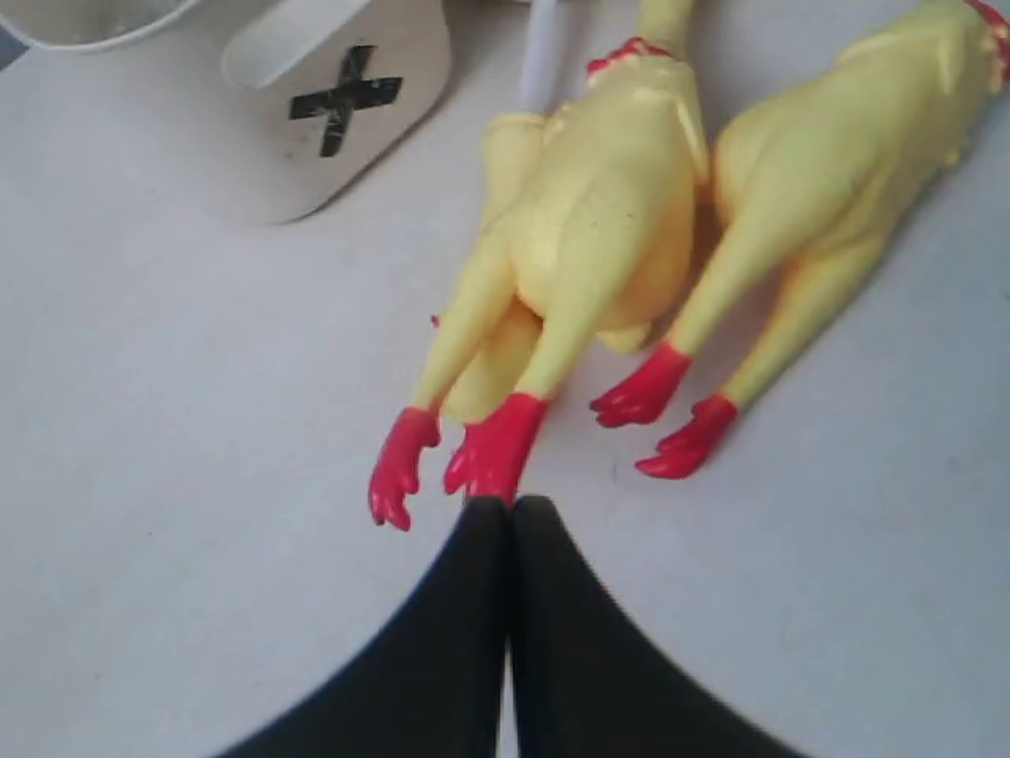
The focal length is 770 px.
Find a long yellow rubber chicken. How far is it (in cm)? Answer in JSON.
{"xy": [822, 166], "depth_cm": 28.0}
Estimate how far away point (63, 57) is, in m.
0.28
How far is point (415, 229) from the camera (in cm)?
39.6
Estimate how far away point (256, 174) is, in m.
0.36
